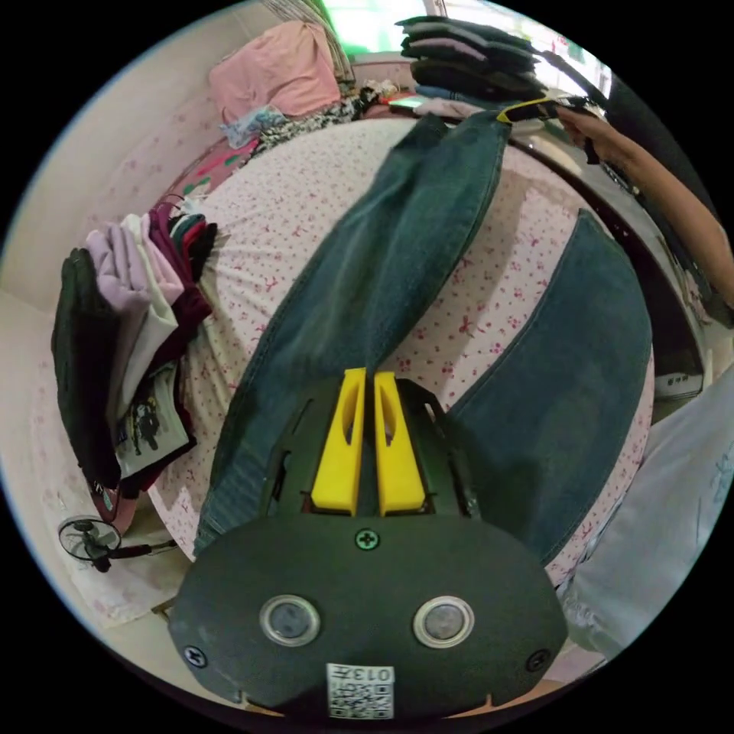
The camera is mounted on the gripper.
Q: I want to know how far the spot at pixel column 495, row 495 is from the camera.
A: 8 inches
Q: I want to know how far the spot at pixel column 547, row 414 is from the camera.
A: 8 inches
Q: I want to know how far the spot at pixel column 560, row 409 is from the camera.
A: 8 inches
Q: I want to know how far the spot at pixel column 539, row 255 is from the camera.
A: 10 inches
